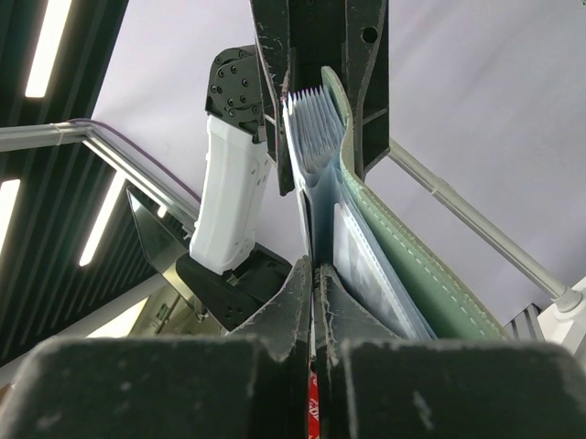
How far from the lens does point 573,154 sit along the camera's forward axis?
0.562m

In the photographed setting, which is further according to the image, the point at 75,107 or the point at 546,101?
the point at 75,107

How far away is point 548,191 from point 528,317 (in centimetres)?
21.2

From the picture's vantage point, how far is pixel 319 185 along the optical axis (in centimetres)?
13.2

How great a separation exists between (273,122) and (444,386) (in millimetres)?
211

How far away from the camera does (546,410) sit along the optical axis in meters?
0.029

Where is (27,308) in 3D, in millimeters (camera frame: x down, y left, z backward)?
(736, 2177, -3378)

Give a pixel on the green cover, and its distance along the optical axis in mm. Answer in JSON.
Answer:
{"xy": [398, 257], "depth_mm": 104}

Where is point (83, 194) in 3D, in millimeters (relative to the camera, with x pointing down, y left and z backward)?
(-187, 1544, -3023)

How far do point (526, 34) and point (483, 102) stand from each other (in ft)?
0.346

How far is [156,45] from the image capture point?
771mm

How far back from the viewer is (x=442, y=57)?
0.593 m

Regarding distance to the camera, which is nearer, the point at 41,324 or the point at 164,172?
the point at 164,172

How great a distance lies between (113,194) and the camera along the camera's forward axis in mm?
3354

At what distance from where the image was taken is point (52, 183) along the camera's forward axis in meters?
2.686

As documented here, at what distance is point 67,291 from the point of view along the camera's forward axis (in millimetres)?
3724

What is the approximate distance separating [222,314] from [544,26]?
22.84 inches
